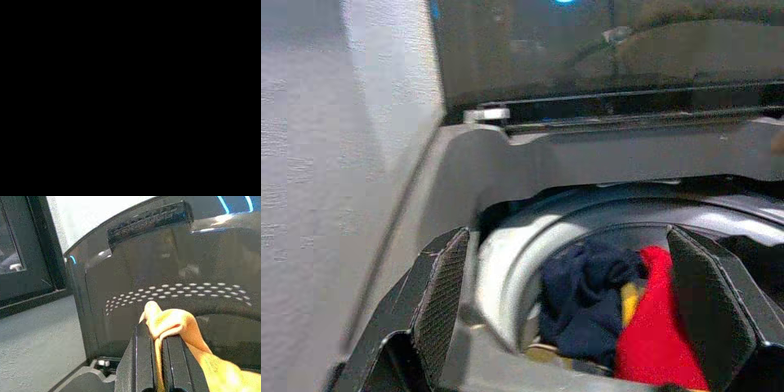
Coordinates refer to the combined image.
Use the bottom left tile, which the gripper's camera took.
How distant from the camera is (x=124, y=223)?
0.368 m

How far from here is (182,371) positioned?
71 millimetres

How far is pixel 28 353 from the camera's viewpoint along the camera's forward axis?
0.533 meters

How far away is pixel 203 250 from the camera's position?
310mm

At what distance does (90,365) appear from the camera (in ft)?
1.497

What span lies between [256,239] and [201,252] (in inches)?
2.86

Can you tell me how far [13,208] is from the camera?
571 mm

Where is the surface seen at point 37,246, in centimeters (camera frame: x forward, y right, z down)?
(60.7, -27.8, -14.1)

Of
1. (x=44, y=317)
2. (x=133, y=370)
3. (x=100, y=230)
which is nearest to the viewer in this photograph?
(x=133, y=370)

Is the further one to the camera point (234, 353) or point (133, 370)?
point (234, 353)

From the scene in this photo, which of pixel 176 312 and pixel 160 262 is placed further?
pixel 160 262

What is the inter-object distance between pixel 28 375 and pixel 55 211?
0.497 metres

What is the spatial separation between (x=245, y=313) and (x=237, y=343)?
0.052 metres

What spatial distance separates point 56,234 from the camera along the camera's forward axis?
653 mm

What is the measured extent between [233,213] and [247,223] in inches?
0.93

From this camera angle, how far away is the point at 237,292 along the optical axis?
0.298m

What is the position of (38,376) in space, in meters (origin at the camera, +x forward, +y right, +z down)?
(0.547, -0.249, 0.224)
